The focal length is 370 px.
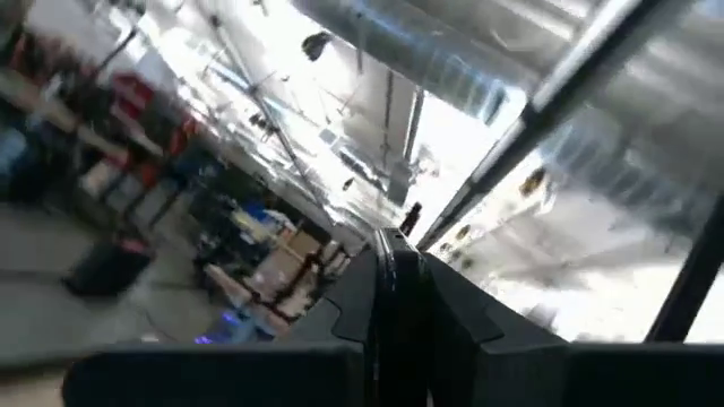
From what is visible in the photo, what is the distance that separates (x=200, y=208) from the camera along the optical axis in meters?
5.103

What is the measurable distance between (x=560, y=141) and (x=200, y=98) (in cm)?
429.2

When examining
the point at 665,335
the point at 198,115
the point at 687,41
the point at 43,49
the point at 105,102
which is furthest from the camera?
the point at 198,115

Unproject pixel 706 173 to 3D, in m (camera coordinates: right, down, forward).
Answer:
(2.081, -0.200, 2.206)

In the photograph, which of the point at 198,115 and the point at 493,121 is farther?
the point at 198,115

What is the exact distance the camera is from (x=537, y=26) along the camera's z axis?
2.229 metres

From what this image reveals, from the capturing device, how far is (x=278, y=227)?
5075mm

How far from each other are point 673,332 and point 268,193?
519.6 cm

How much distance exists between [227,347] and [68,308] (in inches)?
116.06

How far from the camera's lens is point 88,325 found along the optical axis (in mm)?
2242

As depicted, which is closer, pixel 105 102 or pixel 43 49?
pixel 43 49

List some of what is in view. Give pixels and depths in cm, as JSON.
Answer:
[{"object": "phone", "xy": [393, 296], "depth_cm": 9.1}]

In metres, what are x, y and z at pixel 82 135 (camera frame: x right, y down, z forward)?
(-2.631, -0.665, 3.375)

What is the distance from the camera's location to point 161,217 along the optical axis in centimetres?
483.9

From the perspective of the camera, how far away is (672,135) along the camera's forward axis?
7.153 ft

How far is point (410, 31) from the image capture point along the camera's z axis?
270.7cm

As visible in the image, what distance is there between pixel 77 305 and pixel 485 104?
311.6cm

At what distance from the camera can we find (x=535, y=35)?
2.278 meters
